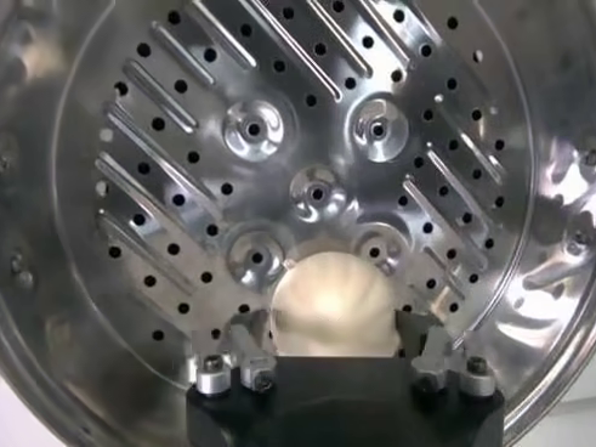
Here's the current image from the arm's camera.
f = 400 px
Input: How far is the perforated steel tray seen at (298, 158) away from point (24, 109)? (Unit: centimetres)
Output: 14.8 cm
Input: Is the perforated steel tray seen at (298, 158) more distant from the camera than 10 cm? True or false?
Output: True
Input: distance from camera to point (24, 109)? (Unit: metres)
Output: 0.208 m
